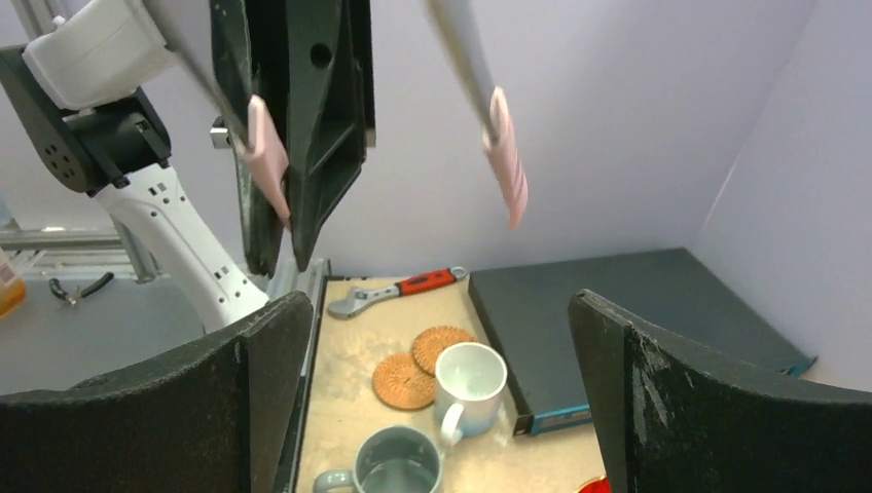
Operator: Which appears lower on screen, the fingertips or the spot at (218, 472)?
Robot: In the photo, the spot at (218, 472) appears lower than the fingertips.
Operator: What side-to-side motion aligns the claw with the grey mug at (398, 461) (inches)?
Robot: The side offset from the fingertips to the grey mug at (398, 461) works out to 2 in left.
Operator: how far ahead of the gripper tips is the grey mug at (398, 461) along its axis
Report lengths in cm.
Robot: The along-axis distance from the fingertips to the grey mug at (398, 461) works out to 6 cm.
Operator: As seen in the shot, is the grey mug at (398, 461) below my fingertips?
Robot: Yes.
